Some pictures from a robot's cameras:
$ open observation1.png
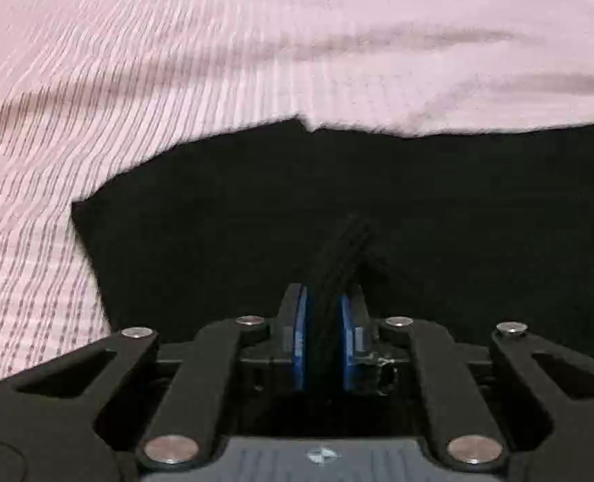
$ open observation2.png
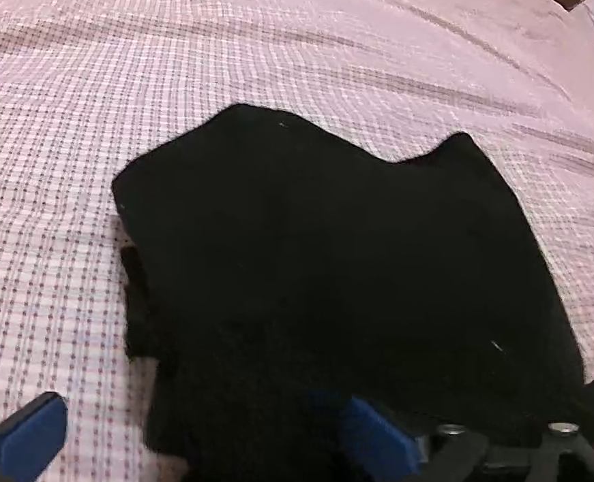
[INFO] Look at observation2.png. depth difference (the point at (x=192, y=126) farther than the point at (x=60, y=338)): 6.5 in
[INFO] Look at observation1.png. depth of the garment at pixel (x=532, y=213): 10.6 in
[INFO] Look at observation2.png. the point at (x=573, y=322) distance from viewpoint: 13.6 in
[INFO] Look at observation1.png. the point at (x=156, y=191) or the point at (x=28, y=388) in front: The point at (x=28, y=388)
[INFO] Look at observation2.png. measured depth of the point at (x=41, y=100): 14.5 in
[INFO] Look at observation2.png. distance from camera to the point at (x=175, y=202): 9.7 in
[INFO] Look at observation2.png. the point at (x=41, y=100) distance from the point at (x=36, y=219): 5.9 in
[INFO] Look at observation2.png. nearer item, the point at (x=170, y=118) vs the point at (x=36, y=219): The point at (x=36, y=219)
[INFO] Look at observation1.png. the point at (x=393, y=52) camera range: 16.3 in
